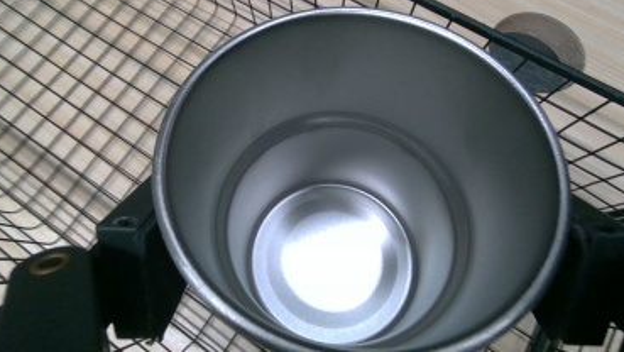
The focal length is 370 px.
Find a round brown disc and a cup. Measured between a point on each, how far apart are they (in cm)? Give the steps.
Round brown disc: pixel (545, 41), depth: about 19.5 cm
Cup: pixel (354, 200), depth: about 12.5 cm
Difference across the image: about 13.5 cm
Depth difference = 19.5 - 12.5 = 7.0 cm
Total distance = sqrt(difference across the image^2 + depth difference^2) = sqrt(13.5^2 + 7.0^2) = 15.2 cm
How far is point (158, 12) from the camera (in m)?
0.208
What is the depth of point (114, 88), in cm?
19.4
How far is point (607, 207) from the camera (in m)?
0.165
